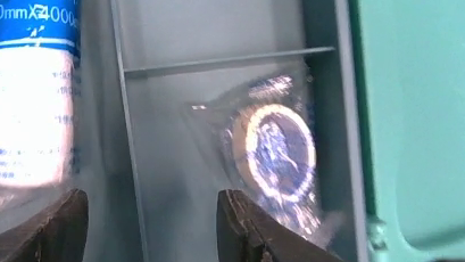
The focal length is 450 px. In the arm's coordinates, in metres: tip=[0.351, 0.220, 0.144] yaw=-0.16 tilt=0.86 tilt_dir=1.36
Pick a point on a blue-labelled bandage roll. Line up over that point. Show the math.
Blue-labelled bandage roll: pixel (27, 84)
Where the gripper would land: (149, 188)
Offset right in the image ≈ -0.040 m
Offset up in the image ≈ 0.036 m
Image right, in the arm's axes = (cos(yaw), sin(yaw)) = (cos(-0.16), sin(-0.16)) = (0.987, -0.159)
Image up, in the arm's axes = (-sin(yaw), cos(yaw)) = (0.159, 0.987)
Move = offset right × image right + offset up × image up = -0.040 × (0.987, -0.159) + 0.036 × (0.159, 0.987) = (-0.034, 0.042) m
New position = tip + move = (0.351, 0.220) + (-0.034, 0.042) = (0.317, 0.262) m
Distance to move = √((-0.034)² + 0.042²) = 0.054 m
Lined up before the move (within 0.02 m)? 0.054 ≥ 0.02, so no
